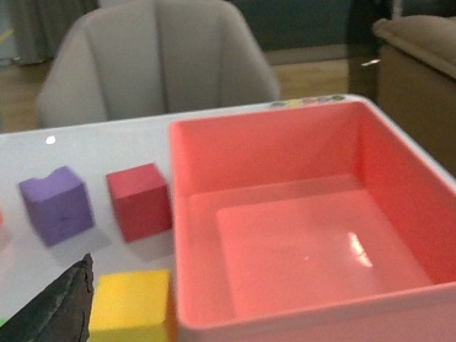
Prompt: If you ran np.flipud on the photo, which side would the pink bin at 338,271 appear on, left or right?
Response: right

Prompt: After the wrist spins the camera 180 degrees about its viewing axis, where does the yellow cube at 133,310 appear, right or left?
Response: right

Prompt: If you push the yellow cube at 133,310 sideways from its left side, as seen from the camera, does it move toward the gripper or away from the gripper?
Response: toward the gripper

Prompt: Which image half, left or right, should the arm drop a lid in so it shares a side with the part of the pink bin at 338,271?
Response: right

